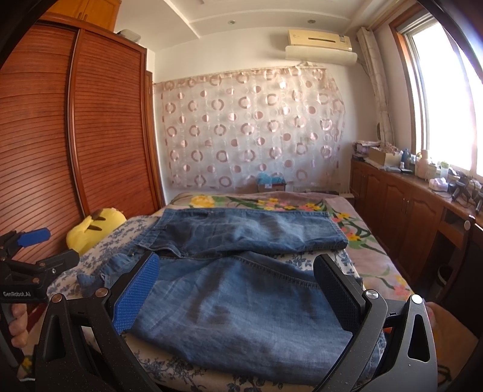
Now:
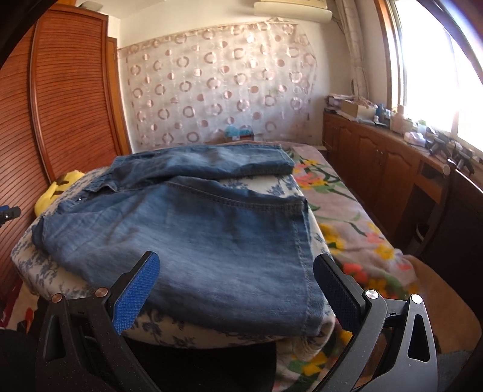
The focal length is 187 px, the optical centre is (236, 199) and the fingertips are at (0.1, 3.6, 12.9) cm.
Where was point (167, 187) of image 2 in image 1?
[241, 263]
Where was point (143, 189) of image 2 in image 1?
[213, 260]
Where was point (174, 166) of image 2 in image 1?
[243, 239]
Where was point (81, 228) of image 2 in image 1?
[153, 298]
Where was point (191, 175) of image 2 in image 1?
[260, 251]
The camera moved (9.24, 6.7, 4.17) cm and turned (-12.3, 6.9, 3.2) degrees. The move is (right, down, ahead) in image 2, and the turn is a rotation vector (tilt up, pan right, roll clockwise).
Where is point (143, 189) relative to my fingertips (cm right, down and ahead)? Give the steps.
Match in image 1: (213, 260)
Lens distortion: too large to triangulate
Depth ≈ 31.6 cm
Right of the camera ≈ -17.3 cm
Down from the camera ≈ -2.0 cm
Offset = (right, down, depth) - fingertips = (-17.3, -2.0, 31.6) - (0.1, 3.6, 12.9) = (-17.4, -5.6, 18.7) cm
Is that point where the fingertips would close? no
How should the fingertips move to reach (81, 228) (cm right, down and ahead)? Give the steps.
Match in image 1: (153, 298)
Lens distortion: too large to triangulate
Depth ≈ 22.1 cm
Right of the camera ≈ -24.9 cm
Down from the camera ≈ 4.5 cm
Offset = (right, down, depth) - fingertips = (-24.9, 4.5, 22.1) - (0.1, 3.6, 12.9) = (-25.0, 0.9, 9.2) cm
Is that point where the fingertips would close? no
